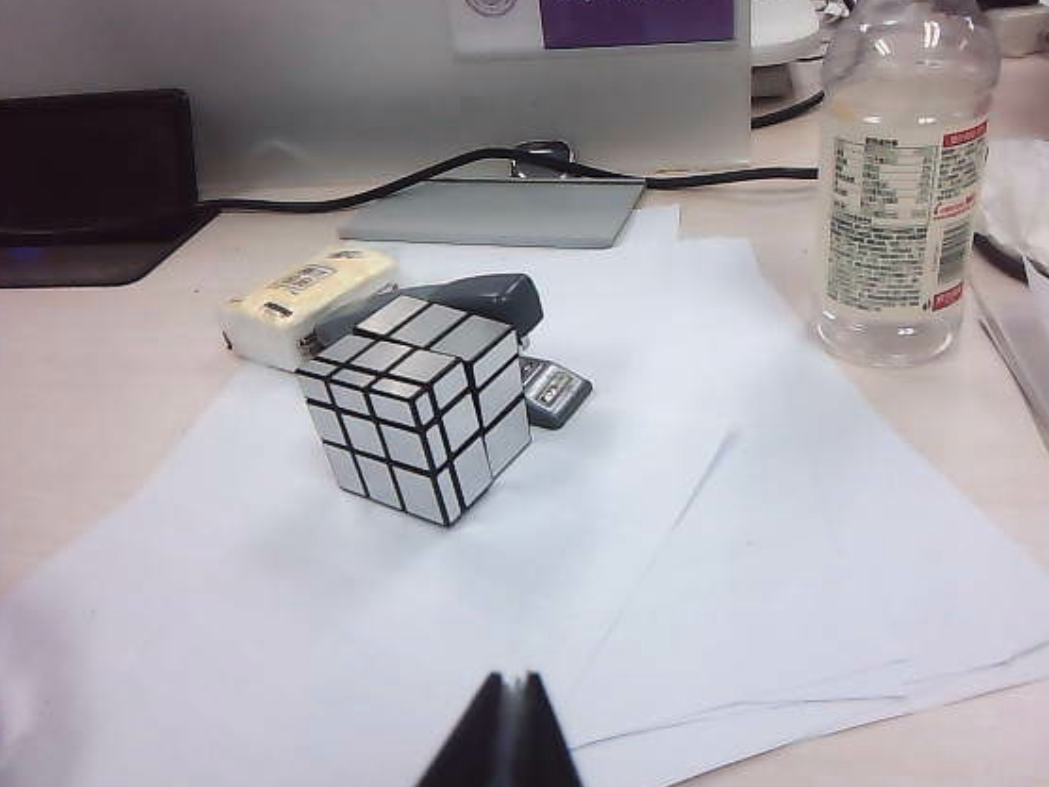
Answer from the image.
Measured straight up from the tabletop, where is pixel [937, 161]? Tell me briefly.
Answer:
It's 0.091 meters up.
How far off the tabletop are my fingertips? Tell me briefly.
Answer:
The drop is 0.137 meters.
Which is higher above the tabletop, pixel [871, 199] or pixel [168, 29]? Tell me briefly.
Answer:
Pixel [168, 29] is higher.
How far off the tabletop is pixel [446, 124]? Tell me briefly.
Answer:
Its height is 0.038 meters.
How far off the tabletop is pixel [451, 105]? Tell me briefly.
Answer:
Its height is 0.051 meters.
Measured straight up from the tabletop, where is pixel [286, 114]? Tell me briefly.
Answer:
Its height is 0.050 meters.
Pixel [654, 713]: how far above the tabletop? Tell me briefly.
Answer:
It's 0.000 meters up.
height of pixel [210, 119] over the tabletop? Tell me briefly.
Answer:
Its height is 0.050 meters.
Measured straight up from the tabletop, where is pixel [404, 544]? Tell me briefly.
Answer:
It's 0.000 meters up.
